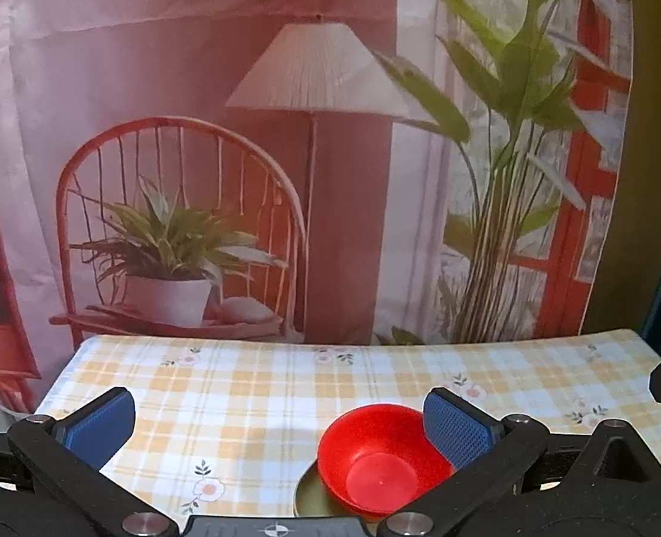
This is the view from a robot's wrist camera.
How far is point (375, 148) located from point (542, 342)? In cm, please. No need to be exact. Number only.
42
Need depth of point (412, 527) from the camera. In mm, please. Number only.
60
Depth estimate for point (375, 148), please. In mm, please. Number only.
619
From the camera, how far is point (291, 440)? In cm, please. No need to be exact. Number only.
48
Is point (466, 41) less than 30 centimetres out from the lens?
No
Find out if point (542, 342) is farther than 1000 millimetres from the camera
No
